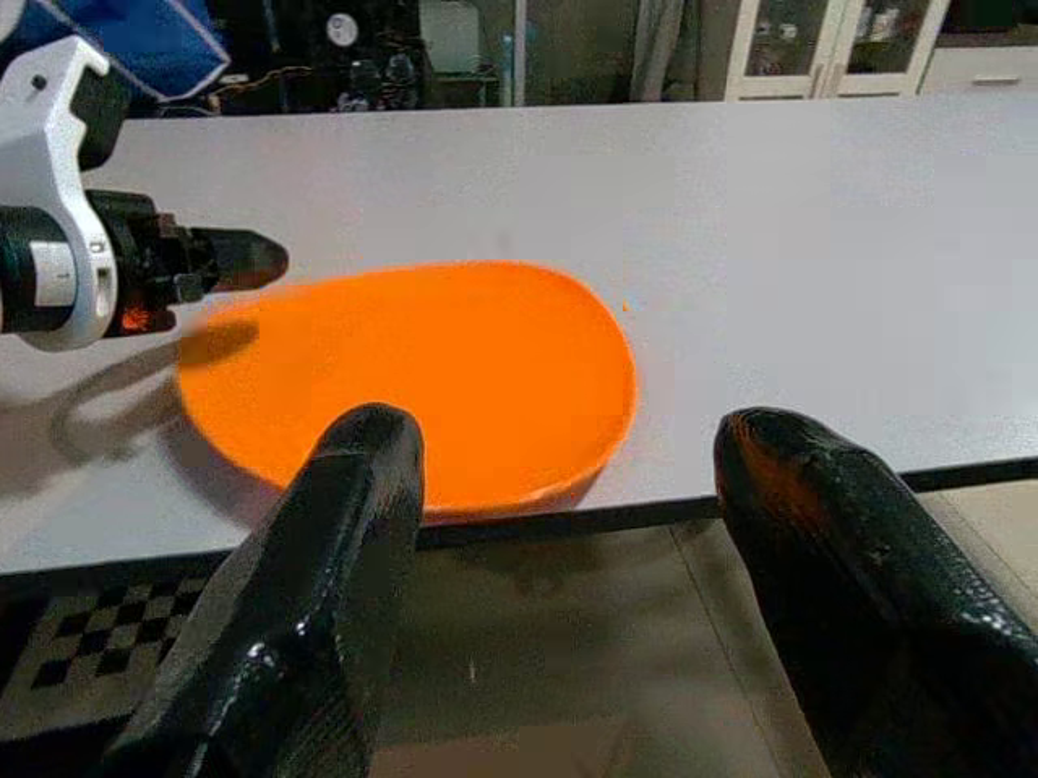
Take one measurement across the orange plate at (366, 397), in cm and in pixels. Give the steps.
True span ≈ 21.5 cm
Opposite edges: (183, 412), (635, 376)
Span in pixels = √((635 - 183)² + (412 - 376)²) = 453 px
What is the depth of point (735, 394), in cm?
32.6
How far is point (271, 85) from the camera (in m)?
1.047
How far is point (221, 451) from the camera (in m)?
0.286
